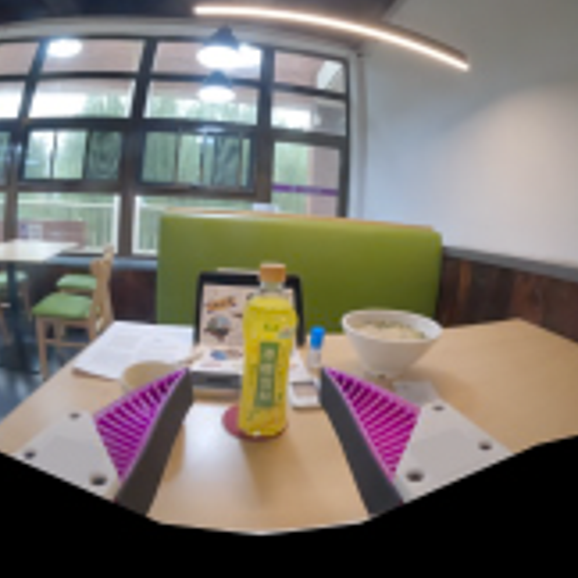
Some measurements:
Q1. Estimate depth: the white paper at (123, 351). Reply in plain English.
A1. The white paper at (123, 351) sits about 0.58 m away.

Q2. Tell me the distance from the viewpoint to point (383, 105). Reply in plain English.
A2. 2.40 m from the camera.

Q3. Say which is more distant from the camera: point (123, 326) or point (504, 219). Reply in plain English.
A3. Point (504, 219) is the farther one.

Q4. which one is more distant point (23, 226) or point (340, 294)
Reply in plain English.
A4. Farther: point (23, 226)

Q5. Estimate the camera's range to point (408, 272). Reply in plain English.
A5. Maybe 1.45 m.

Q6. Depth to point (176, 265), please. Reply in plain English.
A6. The camera is 1.26 m from point (176, 265).

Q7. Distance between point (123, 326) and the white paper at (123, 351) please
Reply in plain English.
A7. 0.16 m or so.

